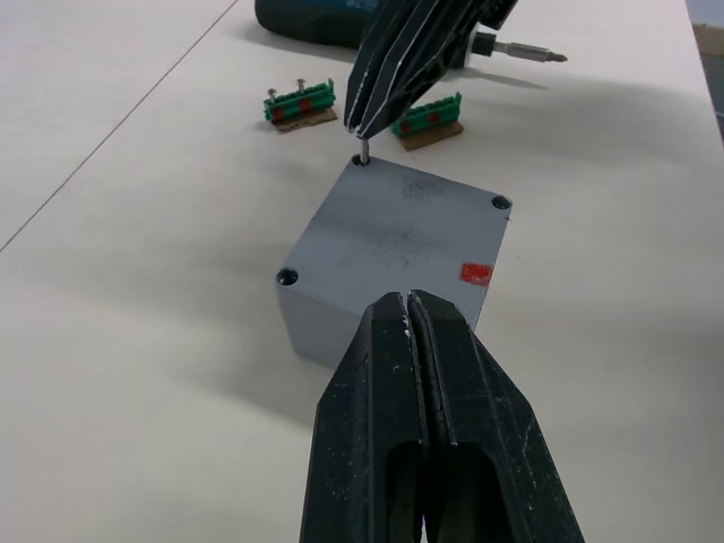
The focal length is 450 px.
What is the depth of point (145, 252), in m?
0.238
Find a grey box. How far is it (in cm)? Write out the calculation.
Pixel: (396, 226)
Edges: (296, 244), (482, 301)
Size in pixels = √((482 - 296)² + (301 - 244)²) = 195 px
Physical size ≈ 7.2 cm
Depth = focal length · physical size / size in pixels = 450 · 7.2 / 195 = 16.6 cm
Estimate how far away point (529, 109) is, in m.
0.319
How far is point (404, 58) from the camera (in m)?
0.159
